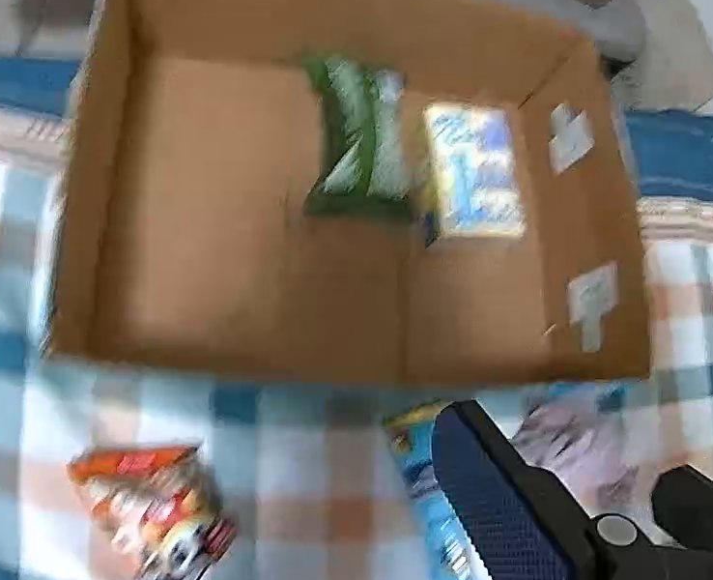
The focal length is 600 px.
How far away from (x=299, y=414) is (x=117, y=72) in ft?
0.831

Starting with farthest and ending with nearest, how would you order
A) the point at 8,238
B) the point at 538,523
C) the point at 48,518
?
1. the point at 8,238
2. the point at 48,518
3. the point at 538,523

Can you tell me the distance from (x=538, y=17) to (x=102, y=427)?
0.407m

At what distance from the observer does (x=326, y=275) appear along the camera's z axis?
0.402 meters

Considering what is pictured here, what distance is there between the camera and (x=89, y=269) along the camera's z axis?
32.3 cm

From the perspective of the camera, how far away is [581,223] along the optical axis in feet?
1.373

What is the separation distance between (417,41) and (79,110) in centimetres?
25.3

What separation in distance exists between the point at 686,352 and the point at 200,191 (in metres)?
0.447

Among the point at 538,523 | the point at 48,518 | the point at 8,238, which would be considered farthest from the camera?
the point at 8,238

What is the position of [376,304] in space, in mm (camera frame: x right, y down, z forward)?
(14, 10, 408)

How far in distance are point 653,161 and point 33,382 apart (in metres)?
0.574

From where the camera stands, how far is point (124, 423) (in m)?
0.337

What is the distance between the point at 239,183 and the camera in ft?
1.306

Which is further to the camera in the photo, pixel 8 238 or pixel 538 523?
pixel 8 238

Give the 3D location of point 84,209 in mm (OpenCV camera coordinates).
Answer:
(-147, -43, 297)

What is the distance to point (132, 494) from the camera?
0.972 ft

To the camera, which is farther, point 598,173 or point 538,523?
point 598,173

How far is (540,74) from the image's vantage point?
453mm

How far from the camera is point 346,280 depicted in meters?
0.405

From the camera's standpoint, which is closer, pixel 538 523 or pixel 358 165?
pixel 538 523

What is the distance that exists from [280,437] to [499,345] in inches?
6.73

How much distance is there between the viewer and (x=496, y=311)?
0.434m

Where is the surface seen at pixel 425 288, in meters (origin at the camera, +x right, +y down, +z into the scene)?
(0.050, -0.001, 0.422)
